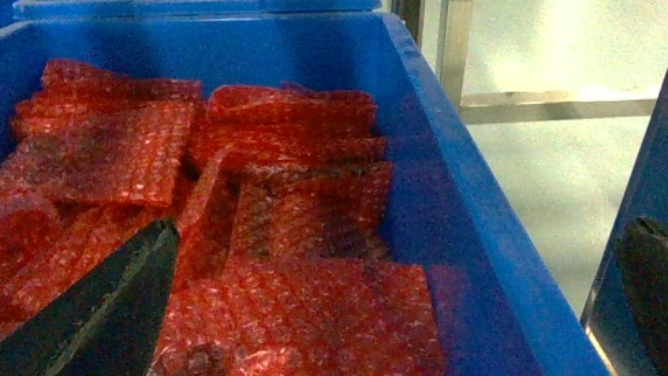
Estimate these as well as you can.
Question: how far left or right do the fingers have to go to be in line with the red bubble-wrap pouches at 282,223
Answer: Left by 5.4 cm.

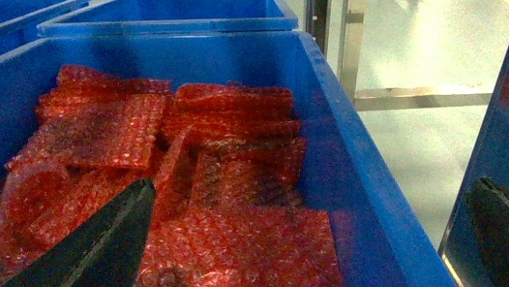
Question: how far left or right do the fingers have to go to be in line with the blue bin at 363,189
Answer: Right by 3.5 cm.

